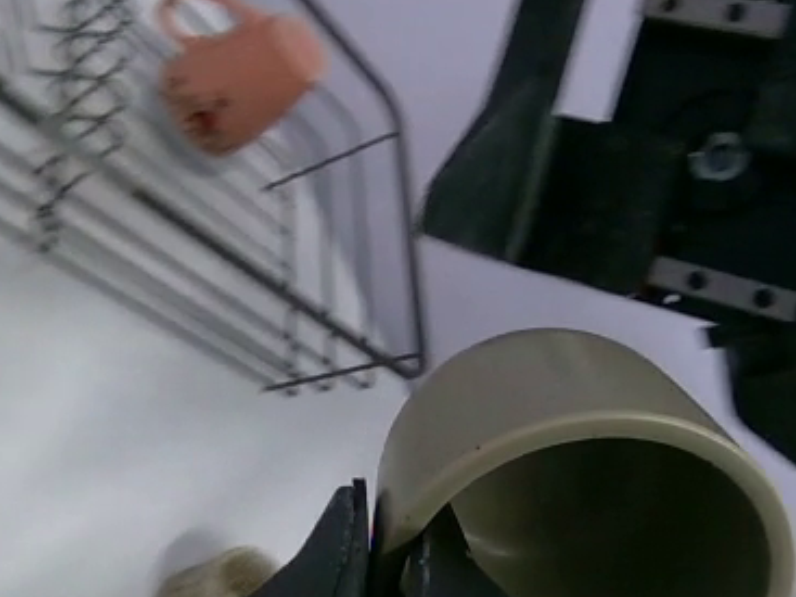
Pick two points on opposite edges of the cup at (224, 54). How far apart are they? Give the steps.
Physical size ≈ 8.3 cm
Opposite edges: (169, 110), (265, 15)
Size in the image = √((265 - 169)² + (110 - 15)²) = 135 px
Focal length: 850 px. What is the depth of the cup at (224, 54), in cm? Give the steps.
Distance = focal length × physical size / size in the image = 850 × 8.3 / 135 = 52.3 cm
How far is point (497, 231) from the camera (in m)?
0.24
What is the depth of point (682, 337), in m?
0.72
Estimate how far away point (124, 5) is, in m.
0.57
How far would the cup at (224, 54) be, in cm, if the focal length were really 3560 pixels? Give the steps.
Distance = focal length × physical size / size in the image = 3560 × 8.3 / 135 = 218.9 cm
